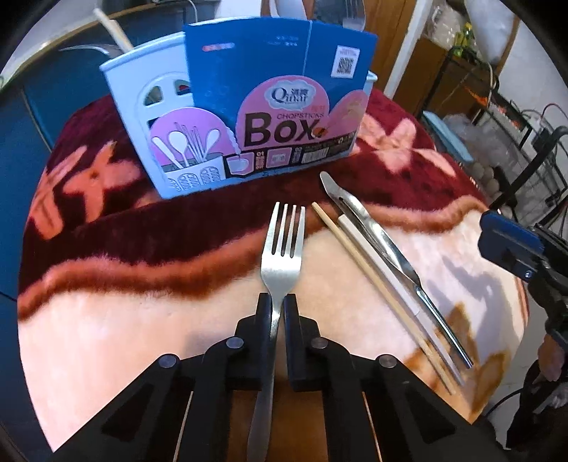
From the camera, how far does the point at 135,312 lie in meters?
0.11

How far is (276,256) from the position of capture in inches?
5.19

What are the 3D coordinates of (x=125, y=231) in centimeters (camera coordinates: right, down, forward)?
(-11.5, -0.9, 13.4)

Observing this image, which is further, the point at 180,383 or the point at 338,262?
the point at 338,262

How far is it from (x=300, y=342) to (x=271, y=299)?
38 millimetres

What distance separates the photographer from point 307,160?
0.17 metres

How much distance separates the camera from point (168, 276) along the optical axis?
124 millimetres

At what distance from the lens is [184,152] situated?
12.2 cm

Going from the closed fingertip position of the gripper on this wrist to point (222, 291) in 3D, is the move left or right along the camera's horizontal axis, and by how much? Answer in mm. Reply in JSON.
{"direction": "left", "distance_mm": 33}

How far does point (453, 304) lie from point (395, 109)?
1.000 feet

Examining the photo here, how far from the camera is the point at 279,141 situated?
14.0cm

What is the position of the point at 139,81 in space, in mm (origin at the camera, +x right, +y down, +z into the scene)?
(-74, -85, 74)

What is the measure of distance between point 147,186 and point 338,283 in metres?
0.17

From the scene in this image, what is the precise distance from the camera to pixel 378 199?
17.0cm

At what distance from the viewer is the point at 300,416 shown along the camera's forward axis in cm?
9.6

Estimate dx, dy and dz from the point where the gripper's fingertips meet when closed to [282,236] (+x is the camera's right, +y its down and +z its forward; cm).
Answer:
(0.2, -3.9, 0.8)

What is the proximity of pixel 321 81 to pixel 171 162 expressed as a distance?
10.9cm

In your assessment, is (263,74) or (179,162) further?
(179,162)

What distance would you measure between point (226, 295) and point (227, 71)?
0.12m

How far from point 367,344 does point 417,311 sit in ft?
0.15

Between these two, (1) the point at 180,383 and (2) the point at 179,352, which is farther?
(2) the point at 179,352

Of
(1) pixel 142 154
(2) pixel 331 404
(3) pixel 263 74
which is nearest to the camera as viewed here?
(2) pixel 331 404

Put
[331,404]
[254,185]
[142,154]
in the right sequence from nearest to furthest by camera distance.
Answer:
[331,404] < [142,154] < [254,185]

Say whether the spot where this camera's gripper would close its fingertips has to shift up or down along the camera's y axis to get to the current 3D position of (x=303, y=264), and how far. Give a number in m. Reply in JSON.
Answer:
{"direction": "up", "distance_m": 0.021}

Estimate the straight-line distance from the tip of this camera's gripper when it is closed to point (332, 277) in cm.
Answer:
3.7

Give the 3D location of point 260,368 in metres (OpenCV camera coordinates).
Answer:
(-0.007, 0.045, 0.069)

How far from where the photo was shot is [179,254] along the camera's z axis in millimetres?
131
